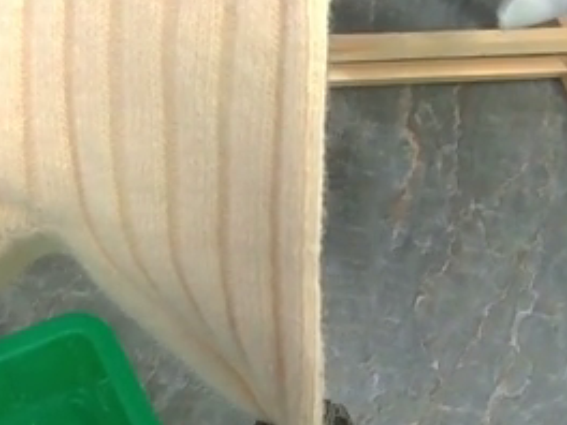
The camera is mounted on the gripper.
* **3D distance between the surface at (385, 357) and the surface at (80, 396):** 173 mm
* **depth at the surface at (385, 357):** 484 mm
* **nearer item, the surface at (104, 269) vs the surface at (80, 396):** The surface at (104, 269)
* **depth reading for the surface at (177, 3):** 90 mm
